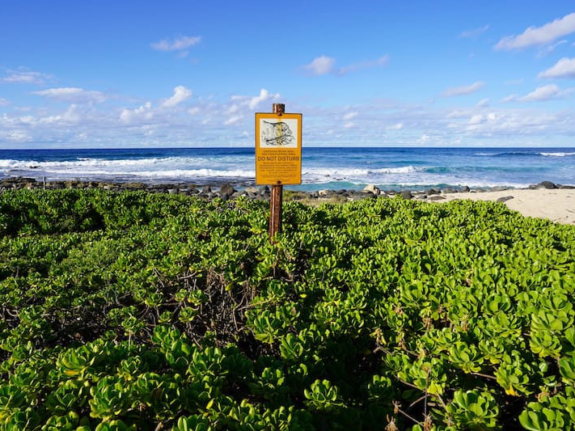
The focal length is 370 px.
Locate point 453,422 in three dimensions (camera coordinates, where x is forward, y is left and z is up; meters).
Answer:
(1.66, -0.73, -0.91)

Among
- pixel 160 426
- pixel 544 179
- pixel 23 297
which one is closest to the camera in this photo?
pixel 160 426

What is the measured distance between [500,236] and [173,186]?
26.0 meters

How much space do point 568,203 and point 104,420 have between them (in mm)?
18145

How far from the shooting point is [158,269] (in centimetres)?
368

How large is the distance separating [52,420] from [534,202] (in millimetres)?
18778

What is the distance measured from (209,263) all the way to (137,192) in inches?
245

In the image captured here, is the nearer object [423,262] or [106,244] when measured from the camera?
[423,262]

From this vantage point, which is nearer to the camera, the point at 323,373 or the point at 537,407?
the point at 537,407

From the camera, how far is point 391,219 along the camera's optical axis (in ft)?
18.8

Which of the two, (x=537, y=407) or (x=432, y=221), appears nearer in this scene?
(x=537, y=407)

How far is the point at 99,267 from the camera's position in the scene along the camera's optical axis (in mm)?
4456

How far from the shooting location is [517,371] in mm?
1806

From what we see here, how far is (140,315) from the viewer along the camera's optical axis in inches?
132

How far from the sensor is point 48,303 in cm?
304

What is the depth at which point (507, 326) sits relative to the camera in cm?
215

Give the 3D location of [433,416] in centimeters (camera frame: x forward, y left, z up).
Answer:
(175, -67, -93)

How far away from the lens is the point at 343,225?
580cm

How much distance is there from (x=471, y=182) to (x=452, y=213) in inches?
1263

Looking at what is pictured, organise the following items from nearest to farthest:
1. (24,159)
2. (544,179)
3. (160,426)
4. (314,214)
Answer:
(160,426) < (314,214) < (544,179) < (24,159)

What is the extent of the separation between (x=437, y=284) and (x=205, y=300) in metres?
1.80

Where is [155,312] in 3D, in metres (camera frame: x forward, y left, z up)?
(3.44, 1.25, -0.92)

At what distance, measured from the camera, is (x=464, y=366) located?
1973 mm
